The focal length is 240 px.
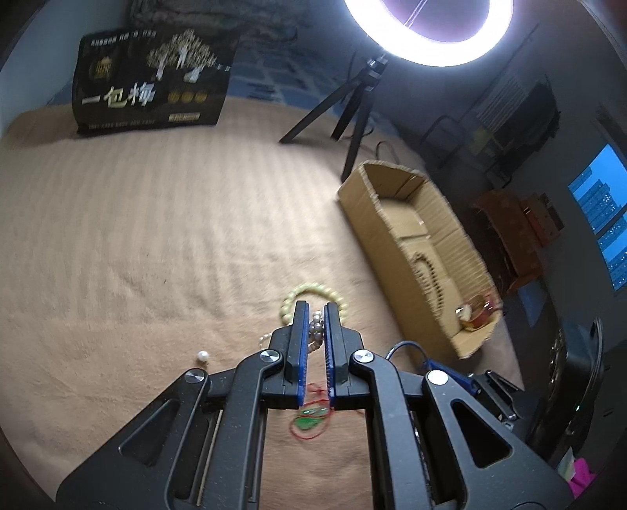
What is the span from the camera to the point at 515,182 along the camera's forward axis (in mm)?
2017

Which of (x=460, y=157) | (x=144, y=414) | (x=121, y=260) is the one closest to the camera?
(x=144, y=414)

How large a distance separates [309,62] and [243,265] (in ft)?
3.348

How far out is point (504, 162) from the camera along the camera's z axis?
71.77 inches

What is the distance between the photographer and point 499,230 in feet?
4.235

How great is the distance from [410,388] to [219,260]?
0.191 metres

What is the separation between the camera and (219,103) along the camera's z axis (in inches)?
11.28

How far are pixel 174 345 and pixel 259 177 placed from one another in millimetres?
216

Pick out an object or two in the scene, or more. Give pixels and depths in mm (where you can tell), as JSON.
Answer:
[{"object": "black printed bag", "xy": [153, 92], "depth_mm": 216}, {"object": "pearl necklace", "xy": [316, 332]}, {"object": "green pendant", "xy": [310, 422], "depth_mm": 162}, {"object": "tripod", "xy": [353, 102], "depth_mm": 341}]

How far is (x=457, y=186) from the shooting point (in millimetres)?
1607

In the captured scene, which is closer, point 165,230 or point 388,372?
point 388,372

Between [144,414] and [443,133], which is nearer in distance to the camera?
[144,414]

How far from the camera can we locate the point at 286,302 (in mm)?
215

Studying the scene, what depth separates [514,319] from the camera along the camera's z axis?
1.054 m

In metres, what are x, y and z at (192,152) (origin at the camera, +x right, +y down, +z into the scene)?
(-0.156, -0.122, 0.266)

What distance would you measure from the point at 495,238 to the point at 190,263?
179.5 centimetres

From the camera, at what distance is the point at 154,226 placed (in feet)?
0.643

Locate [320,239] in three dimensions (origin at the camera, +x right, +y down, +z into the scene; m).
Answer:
(0.007, -0.008, 0.277)
